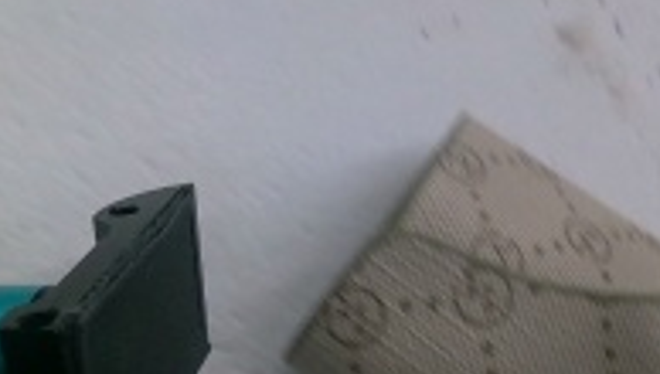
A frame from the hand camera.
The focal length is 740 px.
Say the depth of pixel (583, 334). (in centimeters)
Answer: It's 10.9 centimeters away.
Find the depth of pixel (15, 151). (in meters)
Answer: Maybe 0.136 meters.
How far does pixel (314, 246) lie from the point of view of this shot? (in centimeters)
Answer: The depth is 13.8 centimeters.
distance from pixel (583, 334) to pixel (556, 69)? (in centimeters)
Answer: They're about 8.5 centimeters apart.
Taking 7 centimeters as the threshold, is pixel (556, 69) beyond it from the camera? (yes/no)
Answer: Yes.
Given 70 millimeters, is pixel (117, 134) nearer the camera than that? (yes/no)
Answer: No.
